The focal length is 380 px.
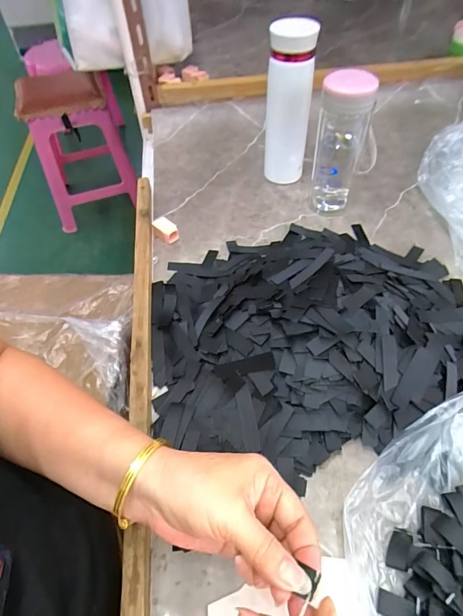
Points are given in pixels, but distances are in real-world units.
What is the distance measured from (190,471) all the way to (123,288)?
1.947 feet

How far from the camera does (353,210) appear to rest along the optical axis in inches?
23.46

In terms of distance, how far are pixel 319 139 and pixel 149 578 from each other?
1.808ft

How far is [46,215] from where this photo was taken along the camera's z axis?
1604 millimetres

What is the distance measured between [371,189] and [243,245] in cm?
24.6

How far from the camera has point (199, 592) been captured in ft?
1.02

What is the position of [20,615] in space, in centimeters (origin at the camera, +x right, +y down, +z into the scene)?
(-13.3, 19.4, 23.9)

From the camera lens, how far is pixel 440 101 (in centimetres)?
78.4

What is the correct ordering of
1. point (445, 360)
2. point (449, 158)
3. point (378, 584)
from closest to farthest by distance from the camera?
point (378, 584), point (445, 360), point (449, 158)

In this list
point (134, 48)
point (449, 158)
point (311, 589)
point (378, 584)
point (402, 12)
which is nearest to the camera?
point (311, 589)

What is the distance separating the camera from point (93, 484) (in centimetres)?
26.7

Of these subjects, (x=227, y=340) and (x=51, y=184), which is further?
(x=51, y=184)

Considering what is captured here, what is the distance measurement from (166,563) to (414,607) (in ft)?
0.65

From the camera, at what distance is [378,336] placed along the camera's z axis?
0.38 meters

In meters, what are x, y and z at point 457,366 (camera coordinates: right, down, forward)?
(0.234, 0.061, 0.393)

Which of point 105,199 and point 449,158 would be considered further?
point 105,199

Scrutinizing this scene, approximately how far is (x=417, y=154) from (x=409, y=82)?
0.808ft

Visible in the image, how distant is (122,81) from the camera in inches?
64.26

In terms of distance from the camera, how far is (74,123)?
1444 mm

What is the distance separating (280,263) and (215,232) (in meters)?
0.16

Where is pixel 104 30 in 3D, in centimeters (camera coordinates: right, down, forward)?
(-23.2, -51.0, 69.6)

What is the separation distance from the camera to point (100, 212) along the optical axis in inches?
62.59

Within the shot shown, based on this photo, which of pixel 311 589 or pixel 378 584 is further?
pixel 378 584
